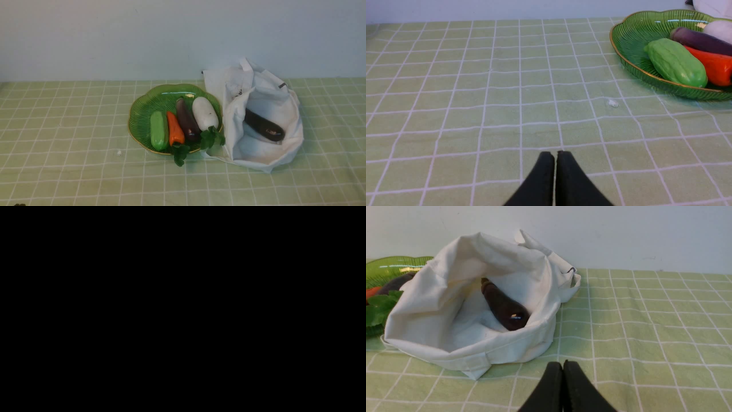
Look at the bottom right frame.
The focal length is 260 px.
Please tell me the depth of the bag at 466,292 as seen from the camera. About 0.415m
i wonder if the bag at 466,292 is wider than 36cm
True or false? False
